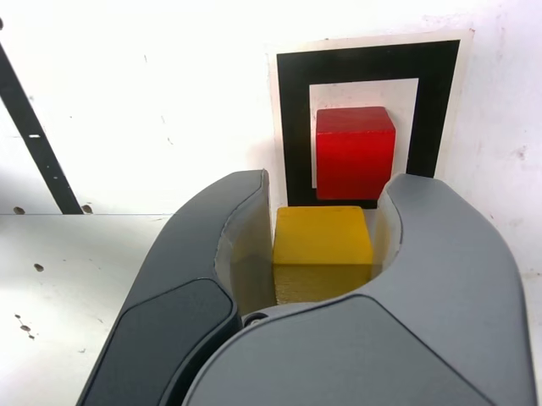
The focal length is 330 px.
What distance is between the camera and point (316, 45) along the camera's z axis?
0.183 m

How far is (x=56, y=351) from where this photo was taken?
15.67 inches

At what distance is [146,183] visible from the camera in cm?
24.8

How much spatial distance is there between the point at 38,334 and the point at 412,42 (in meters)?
0.469

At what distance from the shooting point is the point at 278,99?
7.96 inches

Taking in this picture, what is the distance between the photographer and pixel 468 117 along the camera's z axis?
0.194 meters

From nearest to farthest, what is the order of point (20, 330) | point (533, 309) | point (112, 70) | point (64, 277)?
1. point (112, 70)
2. point (533, 309)
3. point (64, 277)
4. point (20, 330)

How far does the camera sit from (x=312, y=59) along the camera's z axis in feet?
0.615

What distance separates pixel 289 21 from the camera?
0.585 ft

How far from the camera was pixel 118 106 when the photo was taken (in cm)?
21.7

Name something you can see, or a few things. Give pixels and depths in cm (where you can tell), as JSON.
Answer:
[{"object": "red cube", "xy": [355, 150], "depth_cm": 17.1}, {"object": "yellow cube", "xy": [323, 251]}]

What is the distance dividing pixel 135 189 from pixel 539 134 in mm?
270

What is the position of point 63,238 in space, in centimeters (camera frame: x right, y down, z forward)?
(-18.2, 3.2, 29.1)

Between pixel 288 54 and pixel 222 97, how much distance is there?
0.048 metres

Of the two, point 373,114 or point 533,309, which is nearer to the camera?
point 373,114

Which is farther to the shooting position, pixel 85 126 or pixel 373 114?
pixel 85 126

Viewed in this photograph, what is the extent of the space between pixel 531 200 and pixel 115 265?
33.1 cm

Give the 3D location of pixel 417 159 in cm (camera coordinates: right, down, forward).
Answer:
(9.6, -2.8, 21.2)
